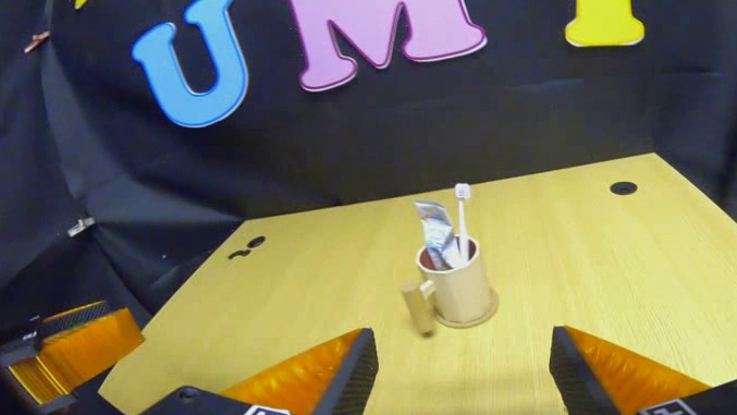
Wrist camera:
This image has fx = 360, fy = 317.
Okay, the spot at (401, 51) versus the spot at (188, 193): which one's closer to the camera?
spot at (401, 51)
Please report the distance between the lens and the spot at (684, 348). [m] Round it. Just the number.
0.22
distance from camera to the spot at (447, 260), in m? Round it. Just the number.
0.38
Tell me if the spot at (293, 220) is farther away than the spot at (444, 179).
Yes
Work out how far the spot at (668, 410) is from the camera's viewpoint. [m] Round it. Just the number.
0.05
